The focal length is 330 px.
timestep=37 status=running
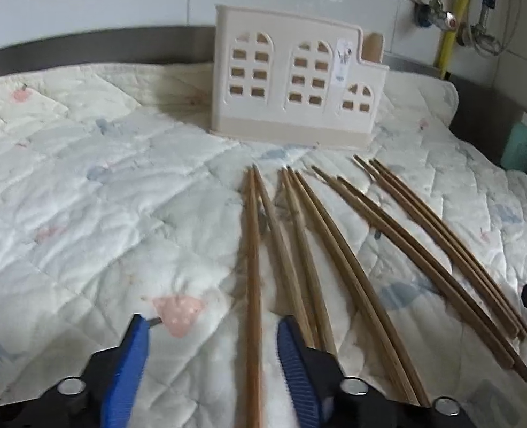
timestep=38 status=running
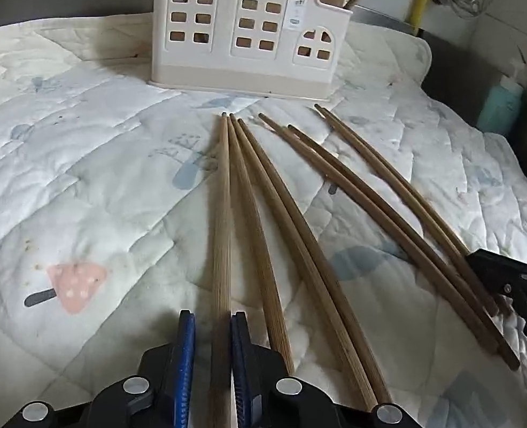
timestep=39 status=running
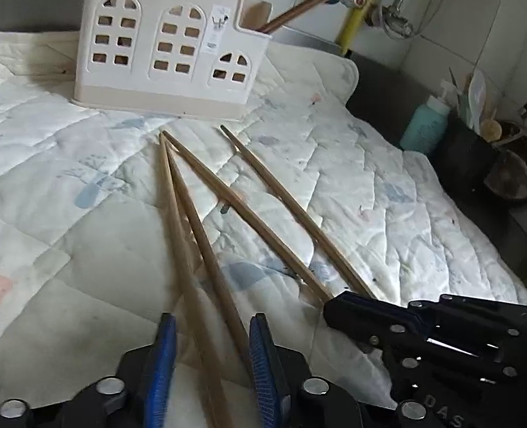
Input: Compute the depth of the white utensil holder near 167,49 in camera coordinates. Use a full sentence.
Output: The depth of the white utensil holder near 167,49 is 28.0 centimetres.
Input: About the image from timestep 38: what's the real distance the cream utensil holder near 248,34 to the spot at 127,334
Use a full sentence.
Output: A string stretched from the cream utensil holder near 248,34 to the spot at 127,334 would measure 27.1 centimetres.
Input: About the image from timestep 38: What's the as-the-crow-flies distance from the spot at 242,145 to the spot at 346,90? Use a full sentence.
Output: The spot at 346,90 lies at a distance from the spot at 242,145 of about 23.6 centimetres.
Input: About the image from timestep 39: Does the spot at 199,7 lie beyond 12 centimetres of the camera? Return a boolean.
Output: True
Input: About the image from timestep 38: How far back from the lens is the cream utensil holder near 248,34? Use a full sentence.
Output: The scene depth at the cream utensil holder near 248,34 is 27.4 centimetres.
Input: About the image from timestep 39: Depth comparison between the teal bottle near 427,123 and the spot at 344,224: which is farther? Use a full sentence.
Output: When the teal bottle near 427,123 and the spot at 344,224 are compared by camera distance, the farther is the teal bottle near 427,123.
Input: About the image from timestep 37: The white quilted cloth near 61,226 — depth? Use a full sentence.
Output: Along the camera's viewing axis, the white quilted cloth near 61,226 is 19.5 centimetres out.
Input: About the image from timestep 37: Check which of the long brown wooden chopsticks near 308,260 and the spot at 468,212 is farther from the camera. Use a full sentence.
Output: Comparing the spot at 468,212 and the long brown wooden chopsticks near 308,260, the more distant object is the spot at 468,212.
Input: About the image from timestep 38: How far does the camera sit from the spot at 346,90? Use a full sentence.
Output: The z-distance from the camera to the spot at 346,90 is 39.2 centimetres.
